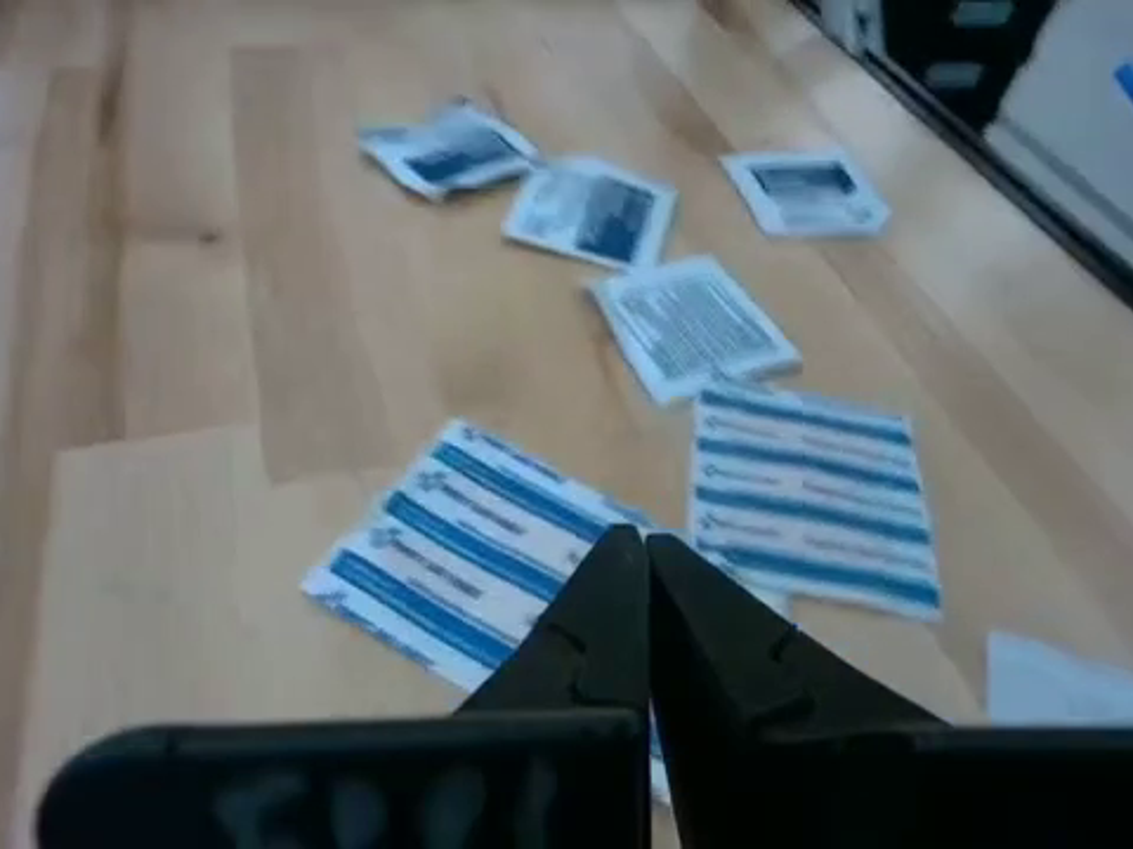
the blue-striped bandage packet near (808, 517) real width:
5.9 cm
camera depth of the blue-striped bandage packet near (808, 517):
18.4 cm
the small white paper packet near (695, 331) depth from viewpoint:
22.2 cm
